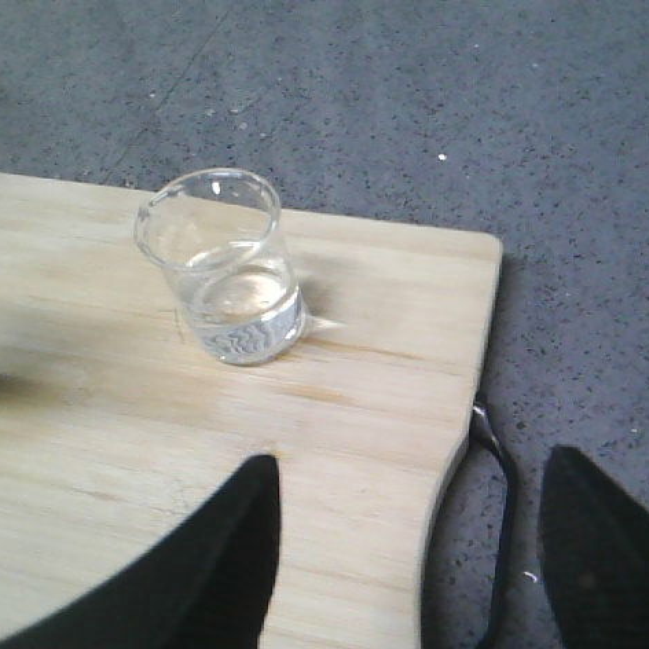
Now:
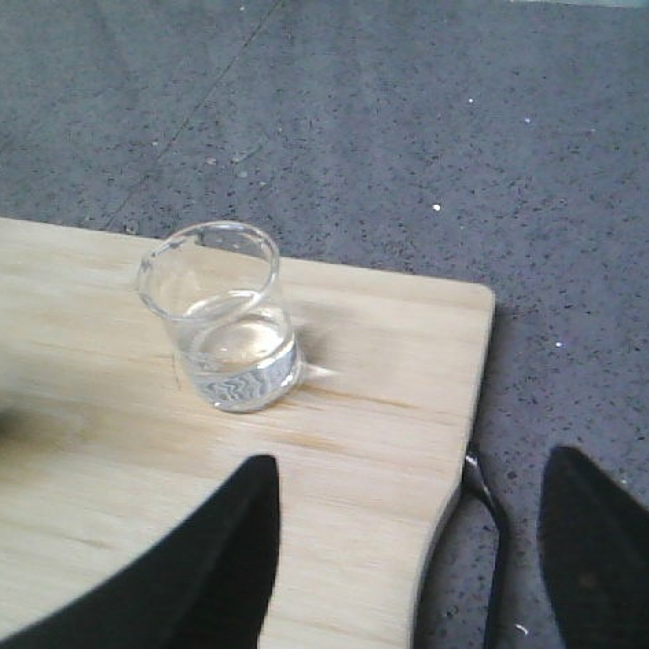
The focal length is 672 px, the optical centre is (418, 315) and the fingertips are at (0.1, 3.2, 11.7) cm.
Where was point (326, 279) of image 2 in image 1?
[329, 231]
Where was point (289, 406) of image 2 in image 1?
[294, 358]
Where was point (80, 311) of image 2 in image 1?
[81, 266]
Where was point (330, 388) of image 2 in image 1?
[336, 340]
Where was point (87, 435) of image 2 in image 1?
[91, 389]
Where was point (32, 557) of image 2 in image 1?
[38, 509]
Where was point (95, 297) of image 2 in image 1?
[96, 252]
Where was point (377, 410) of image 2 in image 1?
[383, 361]
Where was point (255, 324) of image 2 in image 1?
[257, 276]
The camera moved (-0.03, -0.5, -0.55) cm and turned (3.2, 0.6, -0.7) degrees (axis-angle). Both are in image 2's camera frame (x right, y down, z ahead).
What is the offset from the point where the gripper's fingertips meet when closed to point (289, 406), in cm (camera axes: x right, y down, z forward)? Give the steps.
In image 1: (294, 358)
Lens distortion: small, but the parallax is too slight for a reliable depth
Estimated depth ~ 26.8 cm
Right of the camera = (x - centre x) * depth / focal length = (289 - 418) * 26.8 / 672 = -5.1 cm
Down from the camera = (y - centre y) * depth / focal length = (406 - 315) * 26.8 / 672 = 3.6 cm
From the fingertips = (right, down, depth) - fingertips = (-5.1, 3.6, 26.8) - (0.1, 3.2, 11.7) = (-5.2, 0.4, 15.1) cm
Would closing now pinch that exact spot? no
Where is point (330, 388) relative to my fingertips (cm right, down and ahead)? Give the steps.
In image 1: (336, 340)
Lens distortion: small
Corrected for the turn = (336, 340) rotated by (-3.2, -0.6, 0.7) degrees = (328, 377)
Disparity in y = 377 - 388 = -11 px
Pixels from centre = 377 - 315 = 62 px
Depth = (focal length * move down - pixels from centre * move ahead) / disparity = (672 * (-0.5) - 62 * (-0.55)) / (-11) = (-336 - (-34.1)) / (-11) = -301.9 / (-11) = 27.4 cm
Right of the camera = (x - centre x) * depth / focal length = (330 - 418) * 27.4 / 672 = -3.6 cm
Down from the camera = (y - centre y) * depth / focal length = (388 - 315) * 27.4 / 672 = 3.0 cm
From the fingertips = (right, down, depth) - fingertips = (-3.6, 3.0, 27.4) - (0.1, 3.2, 11.7) = (-3.7, -0.2, 15.7) cm
Would closing now pinch that exact spot? no
